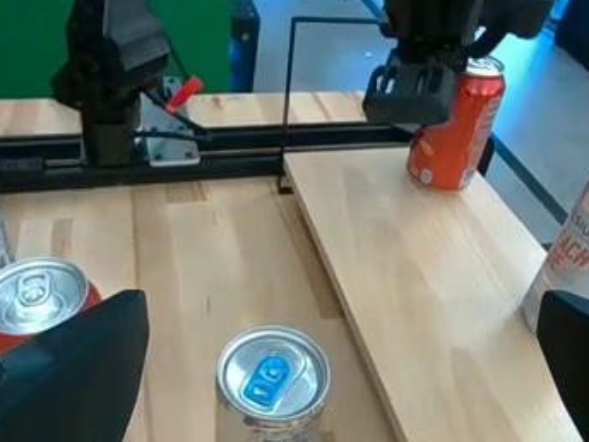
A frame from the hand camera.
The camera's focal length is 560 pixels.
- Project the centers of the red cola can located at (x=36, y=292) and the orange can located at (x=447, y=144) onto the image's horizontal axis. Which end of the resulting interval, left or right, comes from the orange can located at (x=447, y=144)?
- Right.
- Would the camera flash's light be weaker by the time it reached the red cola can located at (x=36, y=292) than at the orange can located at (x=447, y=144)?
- No.
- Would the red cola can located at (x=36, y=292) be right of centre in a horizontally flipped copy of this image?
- Yes.
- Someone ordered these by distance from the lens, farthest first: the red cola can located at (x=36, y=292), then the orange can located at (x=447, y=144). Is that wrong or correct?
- Wrong.
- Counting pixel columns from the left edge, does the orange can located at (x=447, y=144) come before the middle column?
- No.
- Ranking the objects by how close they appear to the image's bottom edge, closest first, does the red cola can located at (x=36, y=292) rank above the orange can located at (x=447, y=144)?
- Yes.
